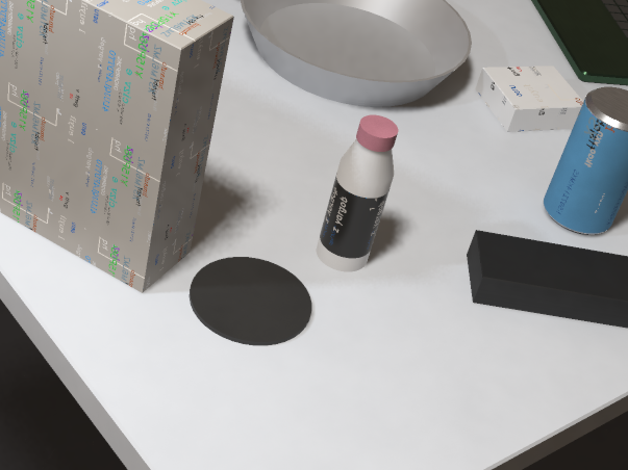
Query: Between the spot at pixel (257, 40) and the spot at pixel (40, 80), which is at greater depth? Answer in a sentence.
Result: Between the spot at pixel (257, 40) and the spot at pixel (40, 80), the greater distance from the camera belongs to the spot at pixel (257, 40).
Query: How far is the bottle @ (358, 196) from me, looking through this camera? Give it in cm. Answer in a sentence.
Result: From the viewpoint of this photo, the bottle @ (358, 196) is 94.6 cm away.
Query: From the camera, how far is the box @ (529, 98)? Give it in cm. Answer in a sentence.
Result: Relative to the camera, the box @ (529, 98) sits at a depth of 121.4 cm.
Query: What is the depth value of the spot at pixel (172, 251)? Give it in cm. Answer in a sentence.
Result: The distance between the lens and the spot at pixel (172, 251) is 94.0 cm.
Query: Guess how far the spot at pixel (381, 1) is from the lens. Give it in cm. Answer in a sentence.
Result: The spot at pixel (381, 1) appears at a camera distance of 133.0 cm.
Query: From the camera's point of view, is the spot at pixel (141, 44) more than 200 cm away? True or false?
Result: false
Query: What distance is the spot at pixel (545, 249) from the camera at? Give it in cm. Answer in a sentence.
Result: The scene depth at the spot at pixel (545, 249) is 102.6 cm.
